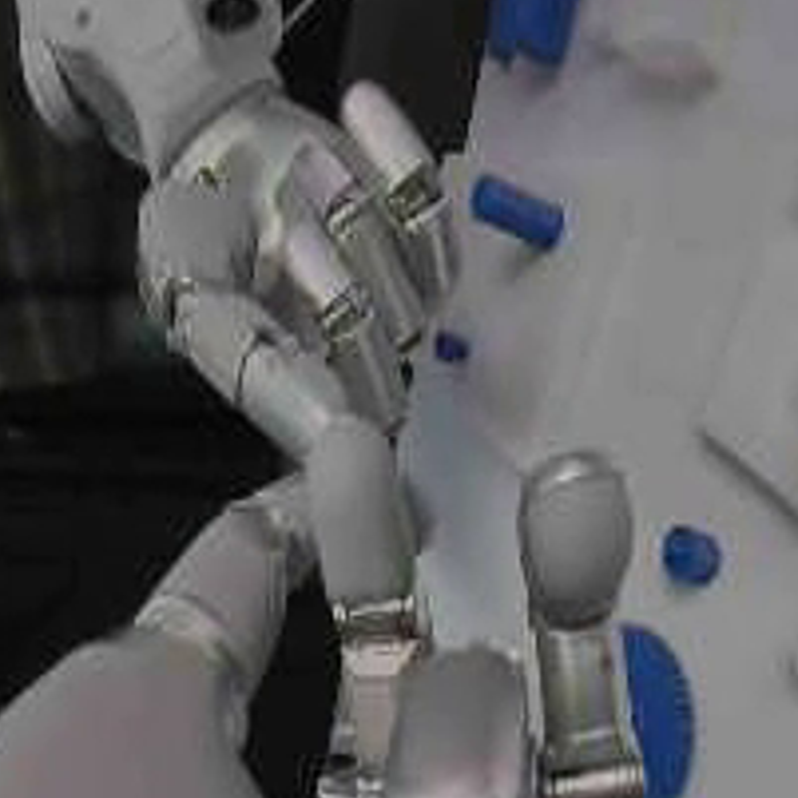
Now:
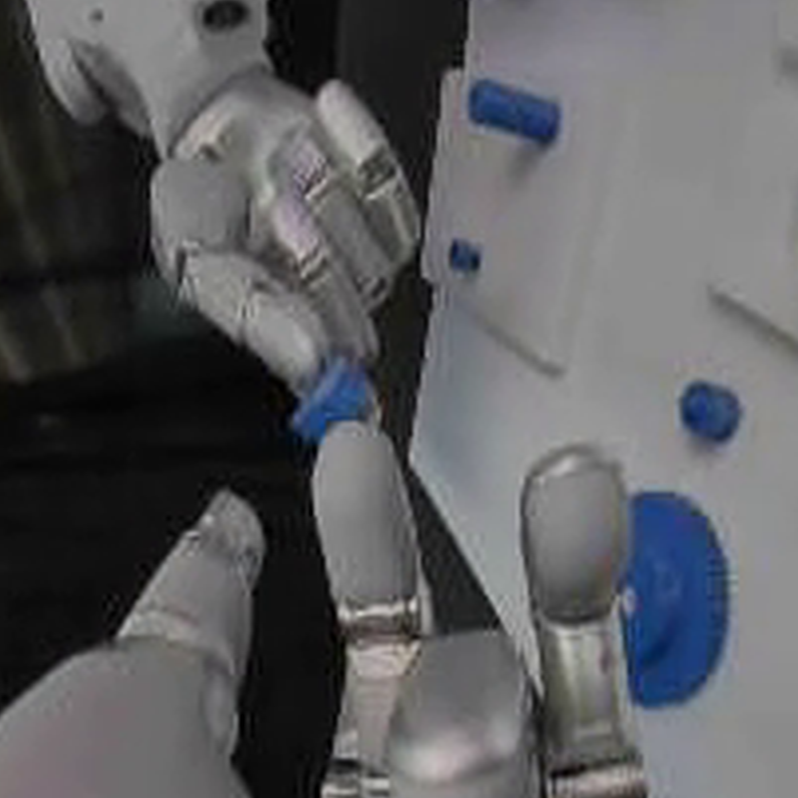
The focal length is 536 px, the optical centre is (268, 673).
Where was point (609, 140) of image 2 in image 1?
[614, 258]
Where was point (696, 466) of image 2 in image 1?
[673, 607]
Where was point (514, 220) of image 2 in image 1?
[506, 320]
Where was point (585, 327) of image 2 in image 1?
[569, 442]
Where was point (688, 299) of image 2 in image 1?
[679, 438]
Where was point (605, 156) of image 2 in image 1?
[608, 274]
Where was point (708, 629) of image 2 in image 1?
[669, 773]
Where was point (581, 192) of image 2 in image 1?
[580, 307]
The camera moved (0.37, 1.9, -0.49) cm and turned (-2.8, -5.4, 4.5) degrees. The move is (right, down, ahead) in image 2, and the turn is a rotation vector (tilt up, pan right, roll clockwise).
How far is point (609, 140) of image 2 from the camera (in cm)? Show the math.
Match in image 1: (614, 258)
Lens distortion: too large to triangulate
Depth by eye ≈ 13.8 cm
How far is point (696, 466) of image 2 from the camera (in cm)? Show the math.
Match in image 1: (673, 607)
Lens distortion: too large to triangulate
Depth by eye ≈ 13.7 cm
